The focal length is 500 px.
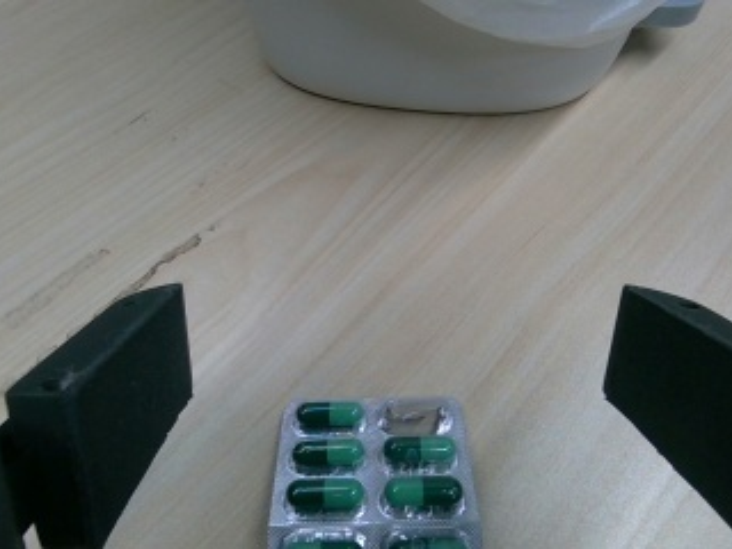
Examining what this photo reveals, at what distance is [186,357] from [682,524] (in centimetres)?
14.5

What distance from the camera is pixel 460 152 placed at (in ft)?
0.72

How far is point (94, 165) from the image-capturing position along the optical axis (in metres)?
0.22

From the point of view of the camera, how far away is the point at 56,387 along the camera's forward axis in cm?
6.2

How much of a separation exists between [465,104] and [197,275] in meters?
0.14

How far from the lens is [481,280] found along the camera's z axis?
18.7 cm

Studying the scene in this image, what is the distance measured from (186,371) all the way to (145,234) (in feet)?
0.40

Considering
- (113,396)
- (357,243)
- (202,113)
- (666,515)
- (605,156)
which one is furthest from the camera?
(202,113)

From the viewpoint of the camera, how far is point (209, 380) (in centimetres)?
16.8

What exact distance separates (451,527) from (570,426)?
5.2 cm

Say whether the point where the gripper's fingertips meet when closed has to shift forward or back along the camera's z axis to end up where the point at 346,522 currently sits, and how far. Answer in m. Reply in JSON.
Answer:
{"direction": "forward", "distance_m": 0.022}

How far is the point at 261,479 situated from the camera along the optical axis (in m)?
0.15

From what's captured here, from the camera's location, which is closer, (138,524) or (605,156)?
(138,524)

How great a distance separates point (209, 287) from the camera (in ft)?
0.61

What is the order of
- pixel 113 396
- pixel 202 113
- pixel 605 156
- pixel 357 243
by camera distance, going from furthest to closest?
pixel 202 113 > pixel 605 156 > pixel 357 243 > pixel 113 396

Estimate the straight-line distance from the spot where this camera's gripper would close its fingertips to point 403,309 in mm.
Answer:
68

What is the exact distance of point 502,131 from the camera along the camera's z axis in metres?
0.23

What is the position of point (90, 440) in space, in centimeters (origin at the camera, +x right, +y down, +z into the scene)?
(-3.7, 2.2, 6.5)

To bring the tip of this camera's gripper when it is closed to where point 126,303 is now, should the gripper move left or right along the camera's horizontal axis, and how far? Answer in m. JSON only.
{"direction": "left", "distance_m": 0.049}

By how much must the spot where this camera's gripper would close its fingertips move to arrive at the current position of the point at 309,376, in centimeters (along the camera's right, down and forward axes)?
(-2.6, 2.7, 5.5)

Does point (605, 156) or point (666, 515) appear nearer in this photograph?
point (666, 515)

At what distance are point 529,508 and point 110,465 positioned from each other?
12.2cm

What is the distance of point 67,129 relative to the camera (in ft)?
0.77

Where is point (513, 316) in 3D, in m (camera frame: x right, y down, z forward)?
(0.053, 0.015, 0.179)

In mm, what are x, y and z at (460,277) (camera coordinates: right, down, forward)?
(36, 1, 188)

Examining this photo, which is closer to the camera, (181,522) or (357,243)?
(181,522)

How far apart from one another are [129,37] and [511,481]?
0.947 feet
